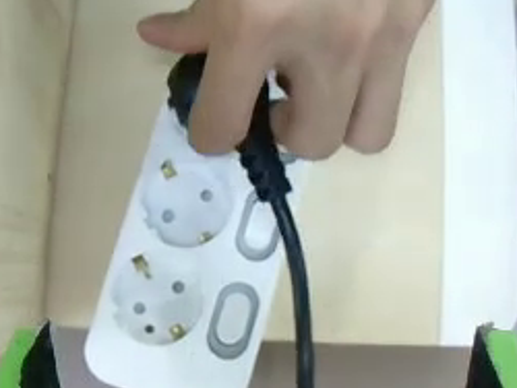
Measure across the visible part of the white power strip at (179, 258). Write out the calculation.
Real span ≈ 6.7 cm
Endpoints: (119, 240), (273, 287)
Span in pixels = sqrt((273 - 119)^2 + (287 - 240)^2) = 161 px
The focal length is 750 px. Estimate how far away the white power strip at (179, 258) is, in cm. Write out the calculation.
Depth = focal length * real span / span in pixels = 750 * 6.7 / 161 = 31.2 cm
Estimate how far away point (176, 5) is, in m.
0.36
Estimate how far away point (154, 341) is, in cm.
29.5
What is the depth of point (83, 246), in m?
0.34
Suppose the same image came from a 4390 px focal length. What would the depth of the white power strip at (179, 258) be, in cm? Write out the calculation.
Depth = focal length * real span / span in pixels = 4390 * 6.7 / 161 = 182.7 cm
